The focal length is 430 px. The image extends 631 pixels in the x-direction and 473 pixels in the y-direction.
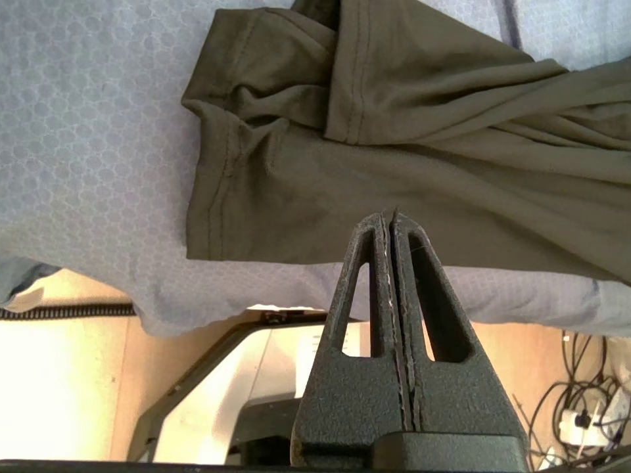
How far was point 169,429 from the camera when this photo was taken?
20.97 inches

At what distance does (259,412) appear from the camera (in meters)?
0.58

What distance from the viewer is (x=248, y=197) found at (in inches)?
8.39

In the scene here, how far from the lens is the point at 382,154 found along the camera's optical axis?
234mm

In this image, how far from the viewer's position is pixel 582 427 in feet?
3.85

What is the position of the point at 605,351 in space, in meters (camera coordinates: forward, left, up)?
(1.306, -0.942, -0.375)

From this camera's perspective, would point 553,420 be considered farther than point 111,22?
Yes

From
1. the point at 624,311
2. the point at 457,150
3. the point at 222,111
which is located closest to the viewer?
the point at 222,111

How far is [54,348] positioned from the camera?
0.68 metres

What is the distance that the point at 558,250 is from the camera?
1.083 feet

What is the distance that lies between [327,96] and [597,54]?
28.9 centimetres

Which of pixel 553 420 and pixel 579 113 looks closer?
pixel 579 113

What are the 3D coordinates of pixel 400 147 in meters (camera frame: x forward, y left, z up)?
(0.245, -0.049, 0.052)

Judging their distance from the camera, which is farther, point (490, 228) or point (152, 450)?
point (152, 450)

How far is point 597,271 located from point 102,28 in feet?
1.31

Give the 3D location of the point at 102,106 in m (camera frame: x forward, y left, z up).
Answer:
(0.214, 0.102, 0.063)

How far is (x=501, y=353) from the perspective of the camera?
1.11 metres

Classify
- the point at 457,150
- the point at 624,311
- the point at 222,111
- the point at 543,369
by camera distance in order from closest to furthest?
1. the point at 222,111
2. the point at 457,150
3. the point at 624,311
4. the point at 543,369

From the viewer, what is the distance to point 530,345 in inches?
45.69

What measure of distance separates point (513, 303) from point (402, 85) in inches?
9.50

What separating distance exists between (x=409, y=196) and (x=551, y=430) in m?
1.27

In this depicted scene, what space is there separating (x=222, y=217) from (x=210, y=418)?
0.42 meters

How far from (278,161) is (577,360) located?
4.560 feet
